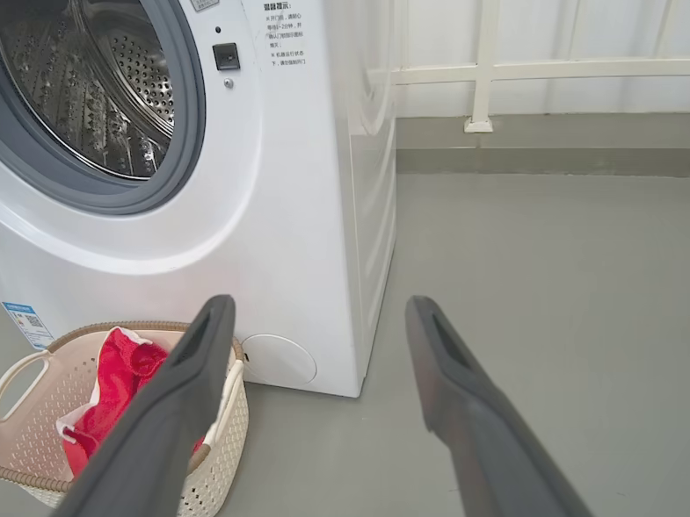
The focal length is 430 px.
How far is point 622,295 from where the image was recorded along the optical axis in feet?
2.492

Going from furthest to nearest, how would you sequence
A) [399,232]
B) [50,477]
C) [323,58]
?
[399,232], [50,477], [323,58]

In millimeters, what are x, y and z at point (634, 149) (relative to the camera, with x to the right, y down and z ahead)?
(706, -267, 1106)

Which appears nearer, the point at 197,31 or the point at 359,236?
the point at 197,31

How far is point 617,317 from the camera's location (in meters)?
0.716

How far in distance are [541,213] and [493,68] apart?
43.4 centimetres

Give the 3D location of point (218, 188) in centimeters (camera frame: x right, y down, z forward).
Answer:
(-13.9, -7.8, 46.4)

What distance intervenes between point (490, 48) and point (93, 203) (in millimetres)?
1047

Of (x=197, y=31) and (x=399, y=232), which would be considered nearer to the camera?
(x=197, y=31)

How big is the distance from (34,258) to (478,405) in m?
0.686

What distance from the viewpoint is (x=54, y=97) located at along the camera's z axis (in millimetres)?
662

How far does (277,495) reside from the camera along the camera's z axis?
50.6 cm

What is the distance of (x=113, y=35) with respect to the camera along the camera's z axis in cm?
74.0

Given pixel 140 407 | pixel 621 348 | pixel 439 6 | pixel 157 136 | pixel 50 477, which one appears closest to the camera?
pixel 140 407

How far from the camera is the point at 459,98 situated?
4.267 ft

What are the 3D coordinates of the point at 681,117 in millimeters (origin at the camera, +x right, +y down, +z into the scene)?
(921, -388, 1238)

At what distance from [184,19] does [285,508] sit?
530 mm

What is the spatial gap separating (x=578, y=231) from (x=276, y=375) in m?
0.714

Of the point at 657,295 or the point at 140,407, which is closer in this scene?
the point at 140,407

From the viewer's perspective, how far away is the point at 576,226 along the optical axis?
962 mm

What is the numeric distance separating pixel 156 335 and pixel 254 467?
8.86 inches

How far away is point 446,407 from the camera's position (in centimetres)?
8.4

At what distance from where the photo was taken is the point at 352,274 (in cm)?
49.3
